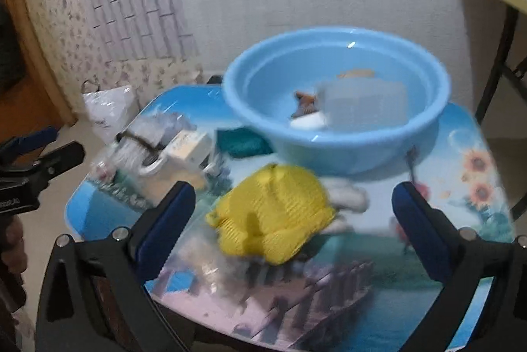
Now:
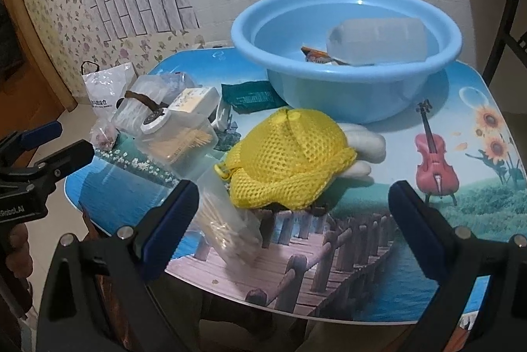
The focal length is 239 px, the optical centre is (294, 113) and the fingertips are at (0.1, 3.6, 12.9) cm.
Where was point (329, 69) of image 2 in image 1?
[313, 137]
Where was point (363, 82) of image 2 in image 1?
[345, 148]
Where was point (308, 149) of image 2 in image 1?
[289, 209]
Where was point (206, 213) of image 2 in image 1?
[198, 255]
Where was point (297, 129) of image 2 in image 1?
[280, 190]
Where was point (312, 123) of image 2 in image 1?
[294, 184]
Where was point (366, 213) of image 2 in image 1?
[345, 261]
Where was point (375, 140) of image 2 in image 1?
[356, 197]
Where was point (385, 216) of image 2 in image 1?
[363, 264]
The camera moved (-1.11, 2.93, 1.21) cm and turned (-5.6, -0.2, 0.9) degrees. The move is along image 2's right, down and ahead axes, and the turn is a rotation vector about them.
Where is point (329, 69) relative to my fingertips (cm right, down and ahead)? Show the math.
Same point in image 1: (313, 137)
Lens distortion: small
Corrected for the turn = (313, 137) rotated by (5.6, 0.2, -0.9) degrees = (314, 113)
Parallax in y = 113 − 69 = 44 px
Pixels from centre = 113 − 113 = 0 px
Depth = (focal length × move down − pixels from centre × move ahead) / parallax = (239 × 2.93 − 0 × 1.21) / 44 = (700.27 − 0) / 44 = 700.27 / 44 = 15.9 cm
Right of the camera = (x − centre x) × depth / focal length = (329 − 294) × 15.9 / 239 = 2.3 cm
Down from the camera = (y − centre y) × depth / focal length = (69 − 113) × 15.9 / 239 = -2.9 cm
Offset = (right, down, depth) − fingertips = (2.3, -2.9, 15.9) − (0.1, 3.6, 12.9) = (2.2, -6.5, 3.0) cm
Between the fingers? no
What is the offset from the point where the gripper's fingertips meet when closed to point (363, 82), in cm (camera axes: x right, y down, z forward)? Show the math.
Same point in image 1: (345, 148)
Lens distortion: small
Corrected for the turn = (345, 148) rotated by (5.6, 0.2, -0.9) degrees = (346, 124)
Parallax in y = 124 − 82 = 42 px
Pixels from centre = 124 − 113 = 11 px
Depth = (focal length × move down − pixels from centre × move ahead) / parallax = (239 × 2.93 − 11 × 1.21) / 42 = (700.27 − 13.31) / 42 = 686.96 / 42 = 16.4 cm
Right of the camera ≈ 4.9 cm
Down from the camera ≈ -2.2 cm
Offset = (right, down, depth) − fingertips = (4.9, -2.2, 16.4) − (0.1, 3.6, 12.9) = (4.8, -5.8, 3.5) cm
Between the fingers? no
